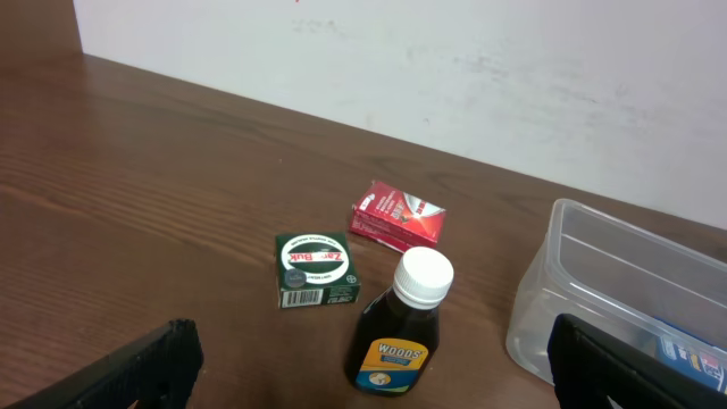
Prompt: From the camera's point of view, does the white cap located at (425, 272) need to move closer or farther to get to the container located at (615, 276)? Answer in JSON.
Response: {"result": "farther"}

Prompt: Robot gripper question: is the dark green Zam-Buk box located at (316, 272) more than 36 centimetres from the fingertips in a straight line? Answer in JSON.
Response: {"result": false}

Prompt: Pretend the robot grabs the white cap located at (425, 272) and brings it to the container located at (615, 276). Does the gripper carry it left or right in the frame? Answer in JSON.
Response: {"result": "right"}

